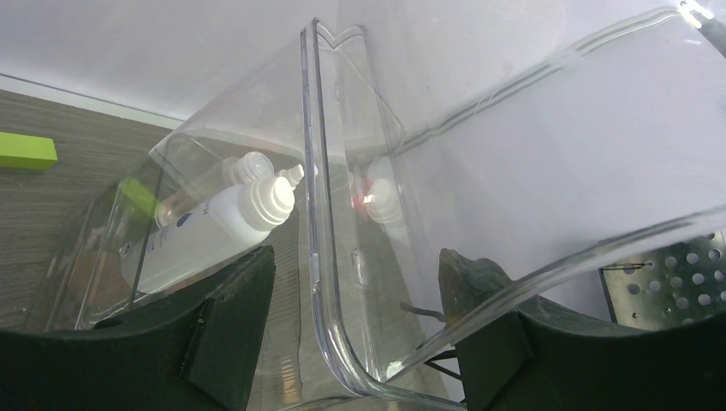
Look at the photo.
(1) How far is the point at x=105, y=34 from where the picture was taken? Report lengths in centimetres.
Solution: 39.2 cm.
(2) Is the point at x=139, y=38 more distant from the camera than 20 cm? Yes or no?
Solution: Yes.
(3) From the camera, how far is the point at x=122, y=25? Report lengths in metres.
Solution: 0.388 m.
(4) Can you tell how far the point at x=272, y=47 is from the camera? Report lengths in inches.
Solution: 20.0 in.
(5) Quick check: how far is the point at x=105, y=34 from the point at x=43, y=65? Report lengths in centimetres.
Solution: 7.8 cm.
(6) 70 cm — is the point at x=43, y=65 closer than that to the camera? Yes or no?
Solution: Yes.
